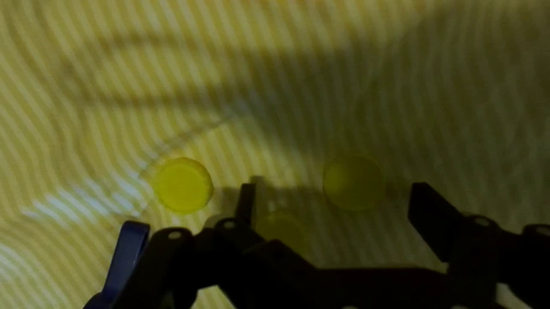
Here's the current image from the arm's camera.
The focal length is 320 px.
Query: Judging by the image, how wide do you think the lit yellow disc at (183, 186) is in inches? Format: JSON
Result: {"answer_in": 1.3}
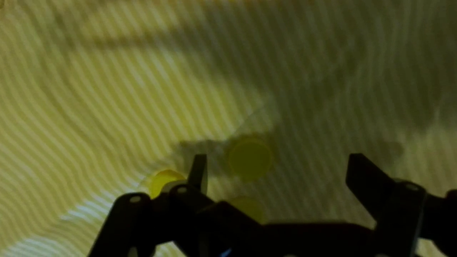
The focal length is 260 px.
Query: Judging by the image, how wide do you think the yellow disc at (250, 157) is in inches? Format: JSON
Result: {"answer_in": 1.2}
